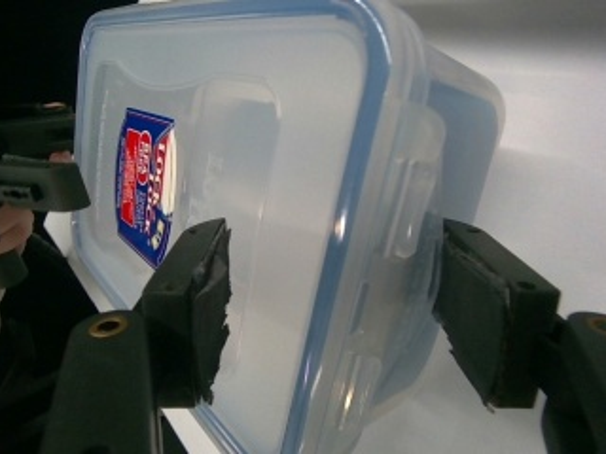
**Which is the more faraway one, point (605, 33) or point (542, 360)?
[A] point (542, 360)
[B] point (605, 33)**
B

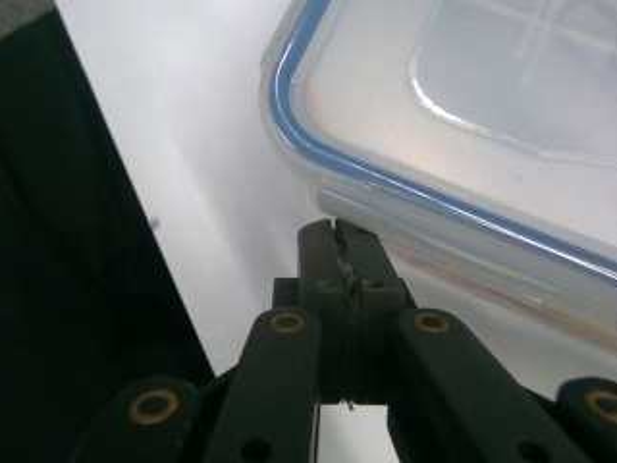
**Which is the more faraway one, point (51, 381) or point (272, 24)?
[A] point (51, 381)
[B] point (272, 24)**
A

